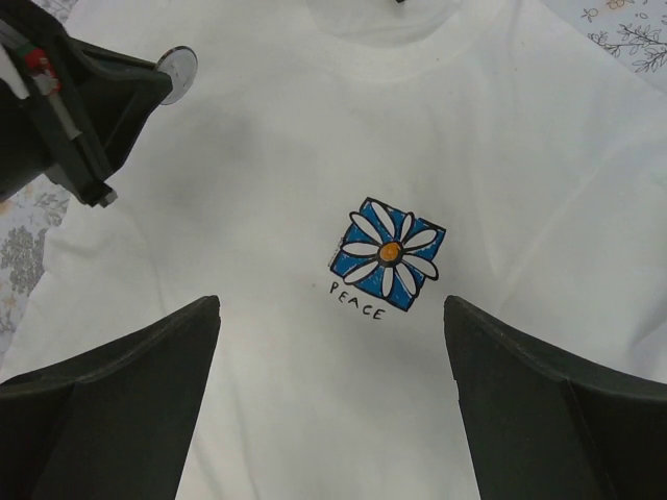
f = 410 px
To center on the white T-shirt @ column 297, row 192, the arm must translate left.
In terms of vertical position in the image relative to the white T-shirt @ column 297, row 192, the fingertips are further down.
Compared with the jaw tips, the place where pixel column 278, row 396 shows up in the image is lower.
